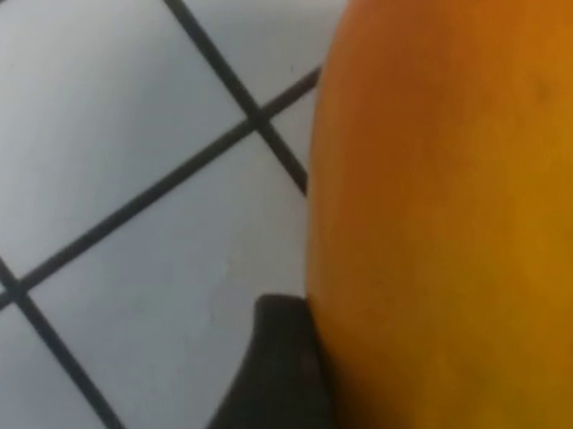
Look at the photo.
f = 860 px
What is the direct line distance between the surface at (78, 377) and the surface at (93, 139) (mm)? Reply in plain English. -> roughly 39 mm
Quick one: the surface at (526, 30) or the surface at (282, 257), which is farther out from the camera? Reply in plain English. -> It's the surface at (282, 257).
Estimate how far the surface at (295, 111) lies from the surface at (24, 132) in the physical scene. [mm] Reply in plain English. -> Straight line: 44 mm.
